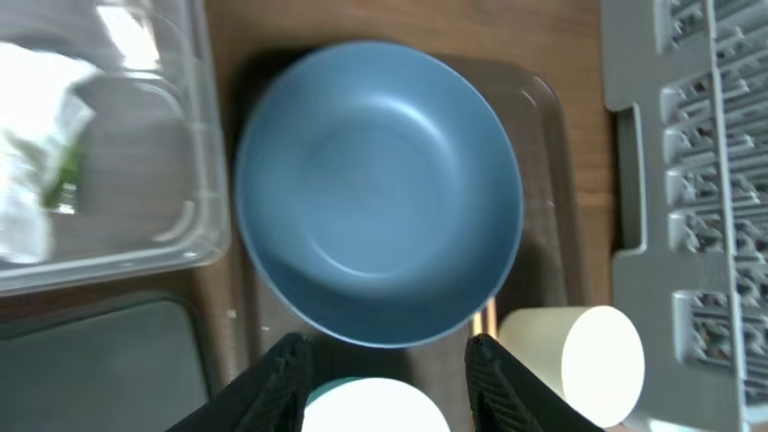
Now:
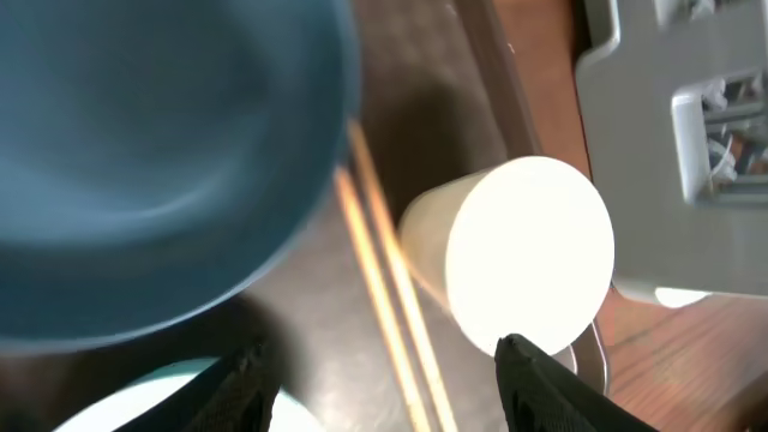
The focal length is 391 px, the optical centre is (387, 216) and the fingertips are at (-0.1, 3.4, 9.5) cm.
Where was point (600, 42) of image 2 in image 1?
[631, 247]
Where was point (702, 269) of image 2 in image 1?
[685, 409]
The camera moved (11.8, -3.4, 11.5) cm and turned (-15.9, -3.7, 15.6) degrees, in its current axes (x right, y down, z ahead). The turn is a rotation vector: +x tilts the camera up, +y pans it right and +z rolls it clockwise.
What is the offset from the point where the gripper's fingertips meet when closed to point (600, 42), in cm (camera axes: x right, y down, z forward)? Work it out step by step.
In image 1: (631, 247)
Lens distortion: small
Corrected for the turn = (631, 247) rotated by (15.9, 3.7, -15.6) degrees = (663, 60)
Shift in x = 663 - 600 = 63 px
Pixels from centre = 663 - 387 = 276 px
Depth = (focal length * move right - pixels from centre * move ahead) / shift = (391 * 11.8 - 276 * 11.5) / 63 = (4613.8 - 3174) / 63 = 1439.8 / 63 = 22.9 cm
Right of the camera: about 12.6 cm
Down from the camera: about -10.3 cm
From the fingertips = (right, down, depth) - fingertips = (12.6, -10.3, 22.9) - (-0.1, 3.4, 9.5) = (12.7, -13.7, 13.4) cm
Would the fingertips close on that exact spot? no
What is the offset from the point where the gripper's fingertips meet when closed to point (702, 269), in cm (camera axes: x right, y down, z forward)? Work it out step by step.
In image 1: (685, 409)
Lens distortion: small
Corrected for the turn = (685, 409) rotated by (15.9, 3.7, -15.6) degrees = (732, 209)
Shift in y = 209 - 269 = -60 px
Pixels from centre = 209 - 216 = -7 px
Depth = (focal length * move down - pixels from centre * move ahead) / shift = (391 * (-3.4) - (-7) * 11.5) / (-60) = (-1329.4 - (-80.5)) / (-60) = -1248.9 / (-60) = 20.8 cm
Right of the camera: about 17.0 cm
Down from the camera: about 2.8 cm
From the fingertips = (right, down, depth) - fingertips = (17.0, 2.8, 20.8) - (-0.1, 3.4, 9.5) = (17.1, -0.6, 11.3) cm
Would the fingertips close on that exact spot? no
